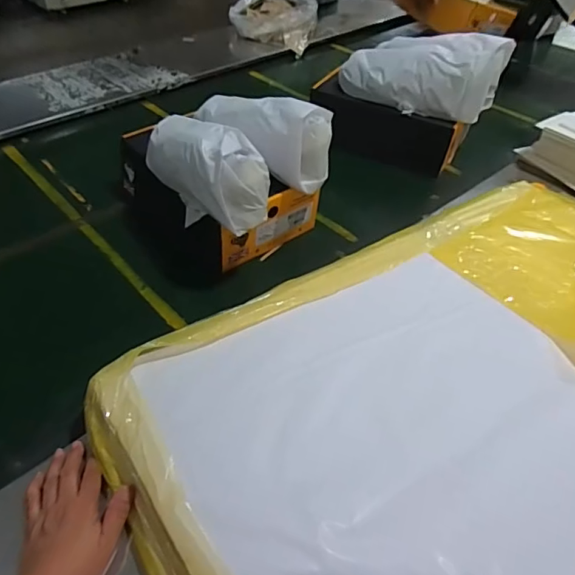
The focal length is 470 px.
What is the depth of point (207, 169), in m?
0.656
